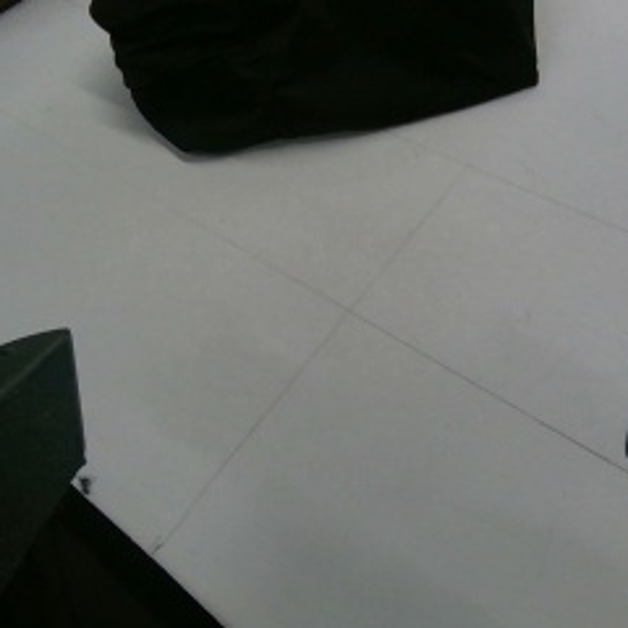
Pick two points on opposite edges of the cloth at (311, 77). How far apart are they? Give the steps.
Actual size ≈ 19.9 cm
Endpoints: (124, 77), (537, 77)
Size in the image = 537 - 124 = 413 px
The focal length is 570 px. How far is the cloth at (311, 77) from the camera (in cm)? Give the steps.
Distance = focal length · actual size / size in the image = 570 · 19.9 / 413 = 27.5 cm
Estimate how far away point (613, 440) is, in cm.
18.4
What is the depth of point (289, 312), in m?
0.22
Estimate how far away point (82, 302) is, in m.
0.23
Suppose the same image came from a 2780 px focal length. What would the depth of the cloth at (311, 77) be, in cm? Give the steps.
Distance = focal length · actual size / size in the image = 2780 · 19.9 / 413 = 134.0 cm
